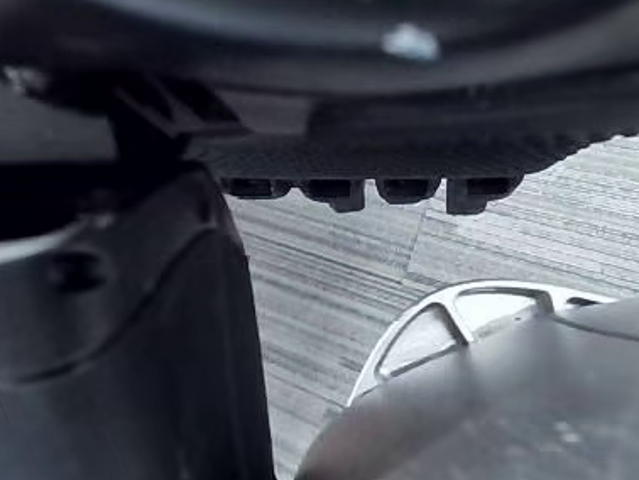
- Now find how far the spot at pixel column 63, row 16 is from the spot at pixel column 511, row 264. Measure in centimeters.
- roughly 61.7 cm
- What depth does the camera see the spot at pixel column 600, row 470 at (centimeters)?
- roughly 5.6 cm
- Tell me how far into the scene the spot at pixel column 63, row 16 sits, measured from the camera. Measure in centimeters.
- roughly 4.6 cm
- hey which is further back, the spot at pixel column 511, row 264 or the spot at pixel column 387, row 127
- the spot at pixel column 511, row 264
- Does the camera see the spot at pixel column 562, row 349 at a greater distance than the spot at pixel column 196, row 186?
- yes
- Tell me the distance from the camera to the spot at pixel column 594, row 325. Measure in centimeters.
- roughly 8.9 cm
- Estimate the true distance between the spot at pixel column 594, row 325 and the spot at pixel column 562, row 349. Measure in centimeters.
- roughly 1.2 cm
